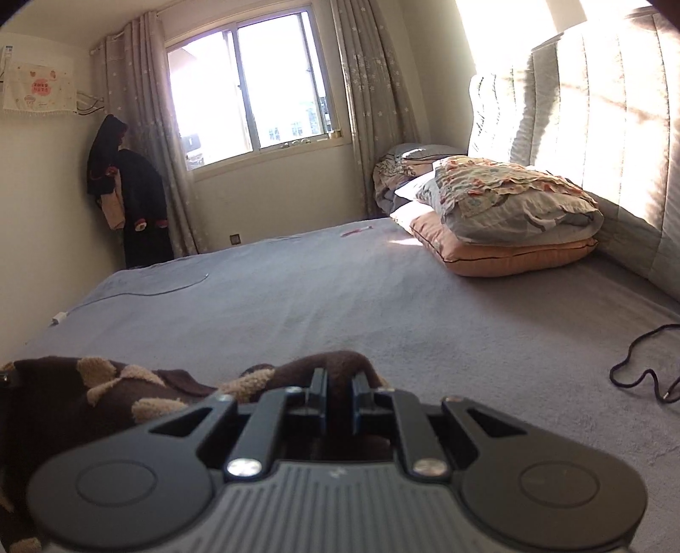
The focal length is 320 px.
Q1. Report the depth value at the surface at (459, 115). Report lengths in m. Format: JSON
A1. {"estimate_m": 1.588}

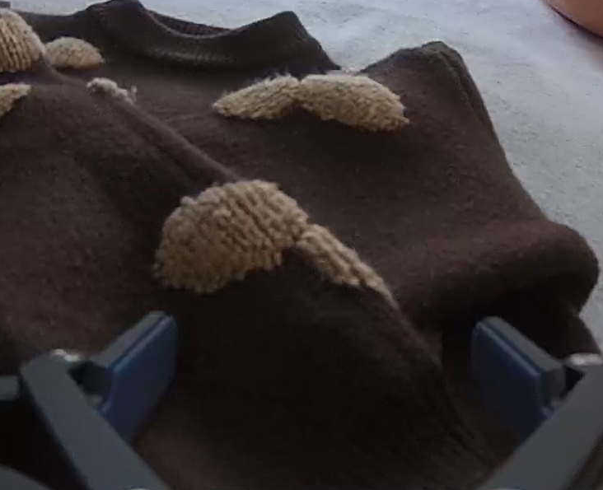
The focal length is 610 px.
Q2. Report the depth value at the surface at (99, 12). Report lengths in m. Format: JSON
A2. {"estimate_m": 0.344}

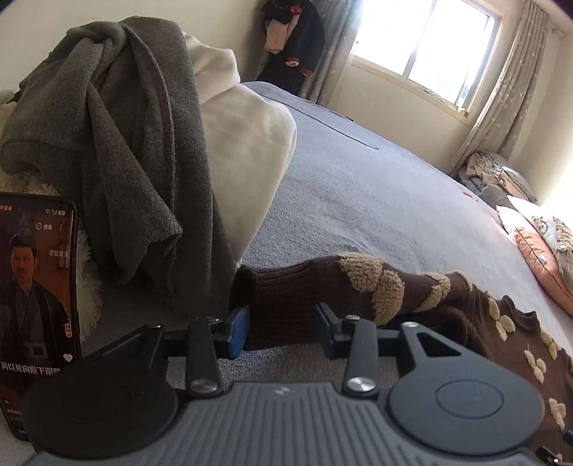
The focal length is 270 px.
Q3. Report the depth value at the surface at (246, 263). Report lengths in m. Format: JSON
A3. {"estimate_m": 0.283}

